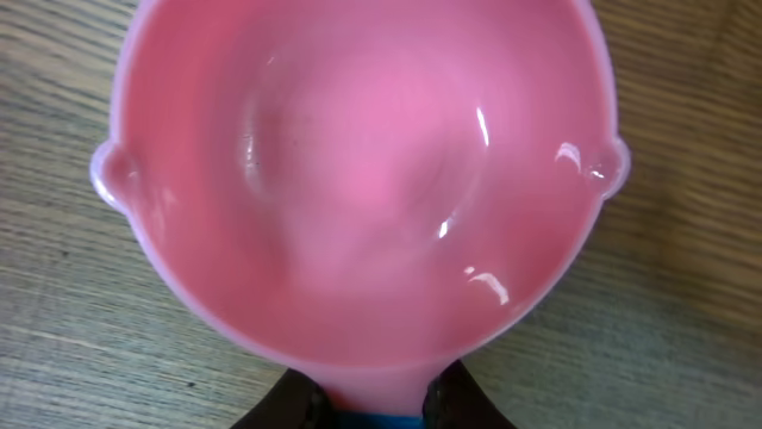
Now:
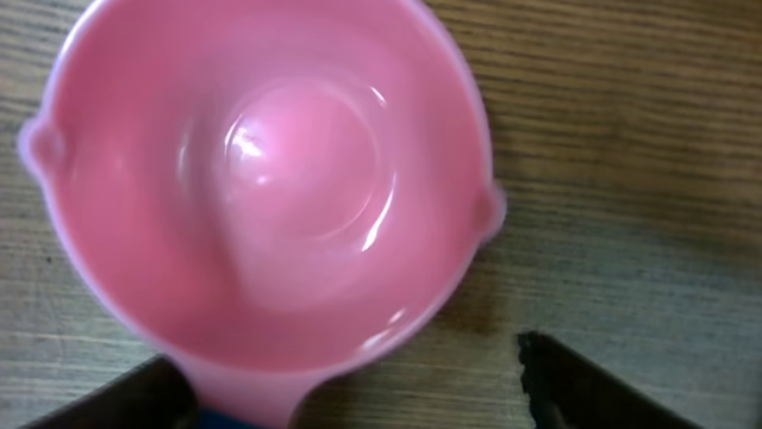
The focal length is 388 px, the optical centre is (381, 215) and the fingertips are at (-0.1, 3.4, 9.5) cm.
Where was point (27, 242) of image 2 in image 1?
[47, 232]
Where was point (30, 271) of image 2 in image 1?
[42, 262]
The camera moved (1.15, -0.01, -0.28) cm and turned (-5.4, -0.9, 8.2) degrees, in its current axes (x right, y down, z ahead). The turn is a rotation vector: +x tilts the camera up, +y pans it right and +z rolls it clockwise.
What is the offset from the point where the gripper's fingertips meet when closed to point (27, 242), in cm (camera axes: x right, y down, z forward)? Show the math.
Same point in image 1: (47, 232)
Lens distortion: small
Without the rotation = (47, 232) rotated by (5.4, 0.9, -8.2) degrees = (62, 242)
Disparity in x = 62 − 27 = 35 px
Pixels from centre = 62 − 381 = -319 px
Depth = (focal length × move right − pixels from centre × move ahead) ÷ disparity = (388 × 1.15 − (-319) × (-0.28)) ÷ 35 = (446.2 − 89.32) ÷ 35 = 356.88 ÷ 35 = 10.2 cm
Right of the camera = (x − centre x) × depth ÷ focal length = (27 − 381) × 10.2 ÷ 388 = -9.3 cm
Down from the camera = (y − centre y) × depth ÷ focal length = (242 − 215) × 10.2 ÷ 388 = 0.7 cm
Offset = (right, down, depth) − fingertips = (-9.3, 0.7, 10.2) − (-0.1, 3.4, 9.5) = (-9.2, -2.7, 0.7) cm
Would closing now pinch that exact spot? no
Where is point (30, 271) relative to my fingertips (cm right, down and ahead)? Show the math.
Same point in image 1: (42, 262)
Lens distortion: small
Without the rotation = (42, 262) rotated by (5.4, 0.9, -8.2) degrees = (64, 271)
Disparity in x = 64 − 30 = 34 px
Pixels from centre = 64 − 381 = -317 px
Depth = (focal length × move right − pixels from centre × move ahead) ÷ disparity = (388 × 1.15 − (-317) × (-0.28)) ÷ 34 = (446.2 − 88.76) ÷ 34 = 357.44 ÷ 34 = 10.5 cm
Right of the camera = (x − centre x) × depth ÷ focal length = (30 − 381) × 10.5 ÷ 388 = -9.5 cm
Down from the camera = (y − centre y) × depth ÷ focal length = (271 − 215) × 10.5 ÷ 388 = 1.5 cm
Offset = (right, down, depth) − fingertips = (-9.5, 1.5, 10.5) − (-0.1, 3.4, 9.5) = (-9.4, -1.9, 1.0) cm
Would closing now pinch that exact spot? no
